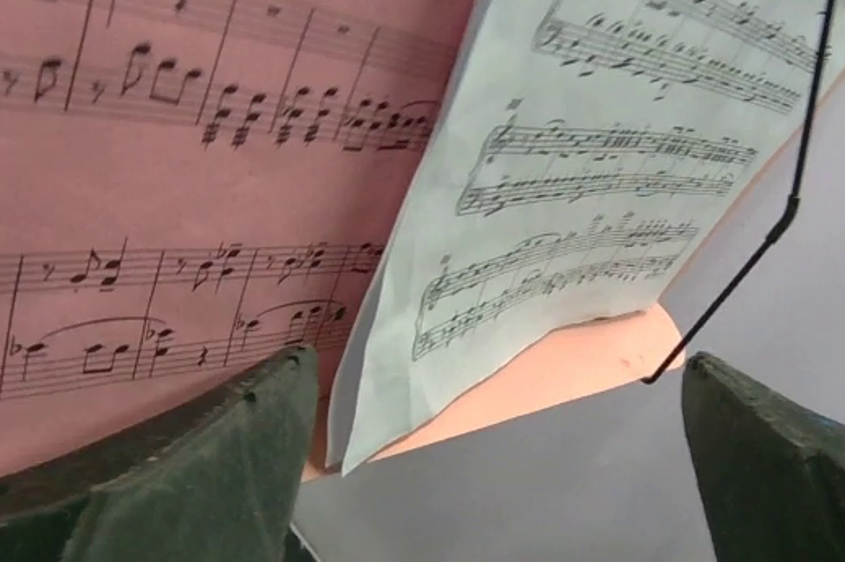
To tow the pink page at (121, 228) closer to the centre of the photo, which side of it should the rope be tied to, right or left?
Right
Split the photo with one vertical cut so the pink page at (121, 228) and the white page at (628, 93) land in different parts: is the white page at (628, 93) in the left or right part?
Right
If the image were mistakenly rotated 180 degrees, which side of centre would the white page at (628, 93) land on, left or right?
Left
